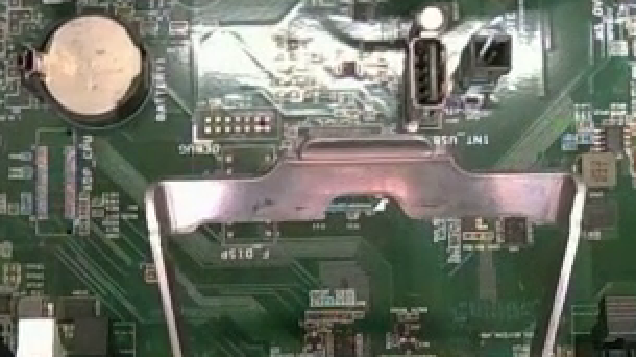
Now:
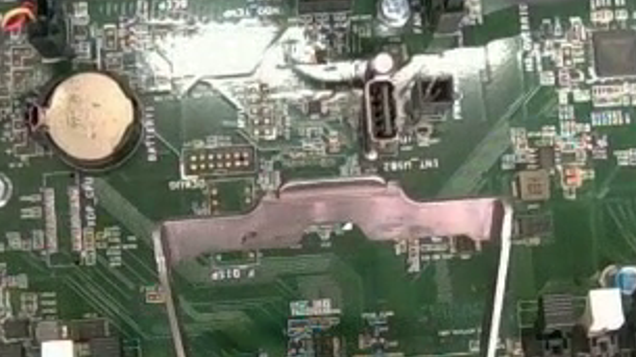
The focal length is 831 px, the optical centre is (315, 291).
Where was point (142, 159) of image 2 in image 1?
[150, 118]
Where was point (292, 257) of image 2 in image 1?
[314, 239]
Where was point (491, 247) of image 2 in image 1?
[549, 235]
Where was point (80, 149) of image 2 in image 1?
[78, 102]
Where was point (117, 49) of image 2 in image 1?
out of view
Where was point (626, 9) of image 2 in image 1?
out of view
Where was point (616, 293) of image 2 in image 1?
out of view
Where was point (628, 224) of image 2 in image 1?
out of view
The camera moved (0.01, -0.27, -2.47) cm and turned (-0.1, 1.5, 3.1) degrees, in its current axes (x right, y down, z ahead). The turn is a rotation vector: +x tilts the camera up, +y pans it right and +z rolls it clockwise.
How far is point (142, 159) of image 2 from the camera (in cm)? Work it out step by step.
Match in image 1: (150, 118)
Lens distortion: small
With the camera's turn undone = (150, 118) rotated by (0.1, -1.5, -3.1) degrees = (118, 125)
Parallax in y = 125 - 159 = -34 px
Pixels from centre = 125 - 291 = -166 px
Depth = (focal length · move down - pixels from centre · move ahead) / parallax = (831 · (-0.27) - (-166) · (-2.47)) / (-34) = (-224.37 - 410.02) / (-34) = -634.39 / (-34) = 18.7 cm
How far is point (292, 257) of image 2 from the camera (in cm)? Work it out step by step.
Match in image 1: (314, 239)
Lens distortion: small
With the camera's turn undone = (314, 239) rotated by (0.1, -1.5, -3.1) degrees = (289, 238)
Parallax in y = 238 - 257 = -19 px
Pixels from centre = 238 - 291 = -53 px
Depth = (focal length · move down - pixels from centre · move ahead) / parallax = (831 · (-0.27) - (-53) · (-2.47)) / (-19) = (-224.37 - 130.91) / (-19) = -355.28 / (-19) = 18.7 cm
